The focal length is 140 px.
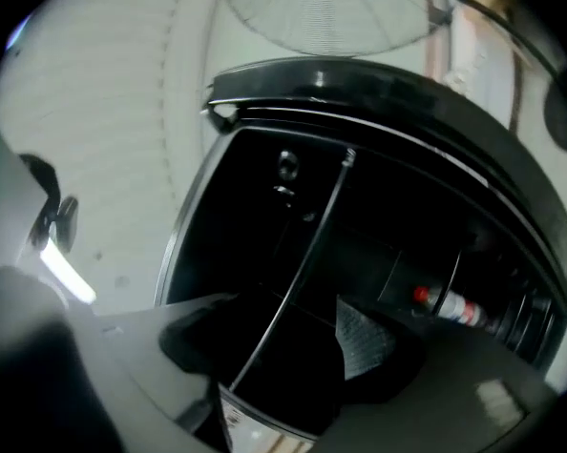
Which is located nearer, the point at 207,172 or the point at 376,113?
the point at 376,113

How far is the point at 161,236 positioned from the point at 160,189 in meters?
0.70

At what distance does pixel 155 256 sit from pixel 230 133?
99.57 inches

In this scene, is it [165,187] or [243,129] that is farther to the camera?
[165,187]

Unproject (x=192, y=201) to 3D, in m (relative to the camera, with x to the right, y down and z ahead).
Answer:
(-0.115, -0.031, 0.163)

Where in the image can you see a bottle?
(450,308)

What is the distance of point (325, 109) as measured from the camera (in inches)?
3.98

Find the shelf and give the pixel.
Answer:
[306, 247]

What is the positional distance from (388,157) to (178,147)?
1985 millimetres

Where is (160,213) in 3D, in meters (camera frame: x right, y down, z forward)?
(-1.721, -0.185, 1.661)

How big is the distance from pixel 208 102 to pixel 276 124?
0.10 m

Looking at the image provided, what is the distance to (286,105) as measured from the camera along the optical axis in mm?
114

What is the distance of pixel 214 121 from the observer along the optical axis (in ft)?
0.52

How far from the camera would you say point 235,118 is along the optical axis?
164 mm

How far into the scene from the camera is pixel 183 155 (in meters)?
1.41

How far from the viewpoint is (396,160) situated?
10.2 cm

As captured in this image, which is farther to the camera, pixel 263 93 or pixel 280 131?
pixel 280 131

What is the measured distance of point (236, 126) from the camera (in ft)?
0.53

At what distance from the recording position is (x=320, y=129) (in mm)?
127
